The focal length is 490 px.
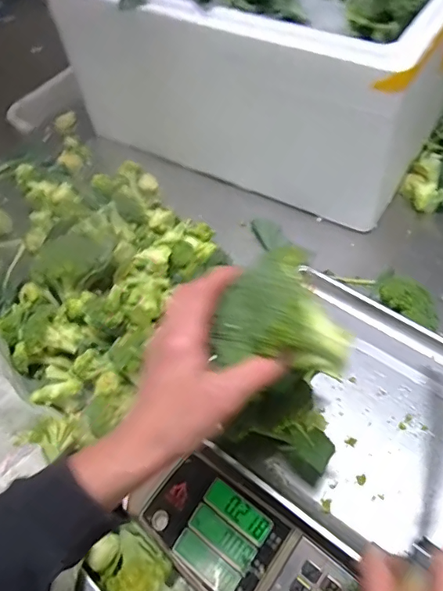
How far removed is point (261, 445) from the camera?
18.65 inches

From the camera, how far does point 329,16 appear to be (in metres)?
0.667

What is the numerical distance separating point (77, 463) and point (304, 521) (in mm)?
233

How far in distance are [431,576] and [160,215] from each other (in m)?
0.616

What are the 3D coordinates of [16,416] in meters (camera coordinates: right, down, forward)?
(-0.236, 0.141, 0.584)

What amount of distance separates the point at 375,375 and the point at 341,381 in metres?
0.037

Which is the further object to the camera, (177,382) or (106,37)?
(106,37)

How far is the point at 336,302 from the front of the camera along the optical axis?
22.16 inches

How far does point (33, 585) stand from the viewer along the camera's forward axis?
0.311 meters

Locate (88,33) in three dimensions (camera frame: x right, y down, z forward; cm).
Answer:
(-19.9, -39.3, 76.6)

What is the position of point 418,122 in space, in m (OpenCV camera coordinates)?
(0.299, -0.261, 0.737)

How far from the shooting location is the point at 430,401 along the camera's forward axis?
49.1cm

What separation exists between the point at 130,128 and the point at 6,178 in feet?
0.778

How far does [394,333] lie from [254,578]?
286 mm

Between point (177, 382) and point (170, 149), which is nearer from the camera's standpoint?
point (177, 382)

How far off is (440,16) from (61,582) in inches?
29.55

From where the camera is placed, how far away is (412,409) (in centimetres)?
48.7

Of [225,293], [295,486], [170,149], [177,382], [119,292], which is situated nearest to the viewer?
[177,382]

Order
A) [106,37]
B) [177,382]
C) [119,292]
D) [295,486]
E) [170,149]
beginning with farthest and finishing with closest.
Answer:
[170,149] → [106,37] → [119,292] → [295,486] → [177,382]

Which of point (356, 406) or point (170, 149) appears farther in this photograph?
point (170, 149)

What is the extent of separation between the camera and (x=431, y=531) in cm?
41.4

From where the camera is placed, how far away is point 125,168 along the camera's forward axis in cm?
86.4

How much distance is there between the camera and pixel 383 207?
784 millimetres
